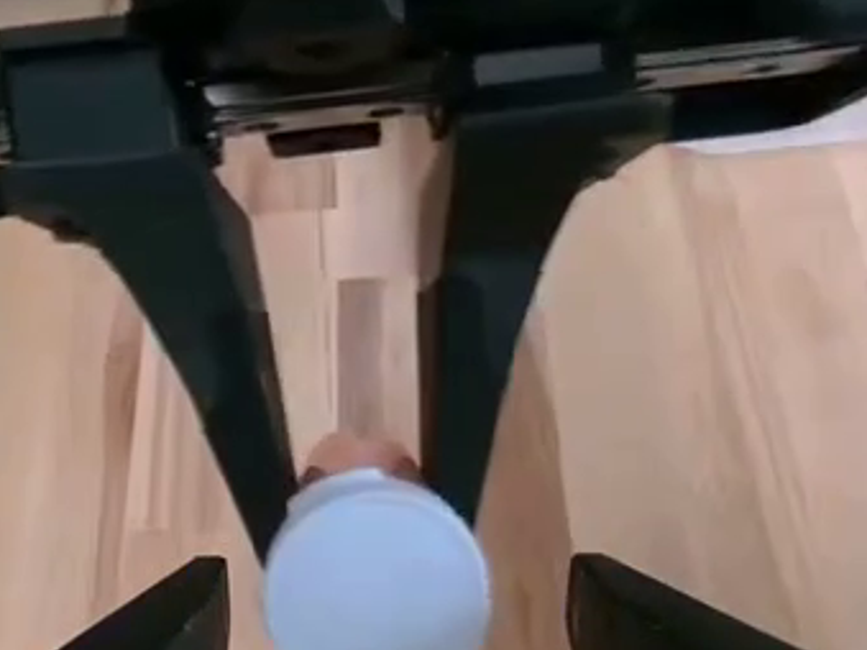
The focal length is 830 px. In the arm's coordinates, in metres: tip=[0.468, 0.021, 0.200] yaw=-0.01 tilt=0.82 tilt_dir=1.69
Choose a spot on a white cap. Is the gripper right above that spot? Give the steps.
White cap: pixel (374, 571)
Where the gripper would land: (410, 584)
Error right in the image ≈ -0.004 m
Error up in the image ≈ -0.001 m
Image right, in the arm's axes = (cos(yaw), sin(yaw)) = (cos(-0.01), sin(-0.01)) = (1.000, -0.010)
Image up, in the arm's axes = (-sin(yaw), cos(yaw)) = (0.010, 1.000)
Move = error right × image right + error up × image up = -0.004 × (1.000, -0.010) + (-0.001) × (0.010, 1.000) = (-0.004, -0.001) m
Goal = tip + move = (0.468, 0.021) + (-0.004, -0.001) = (0.464, 0.020) m
Length of the move = √((-0.004)² + (-0.001)²) = 0.004 m
Lined up (within 0.02 m)? 0.004 < 0.02, so yes
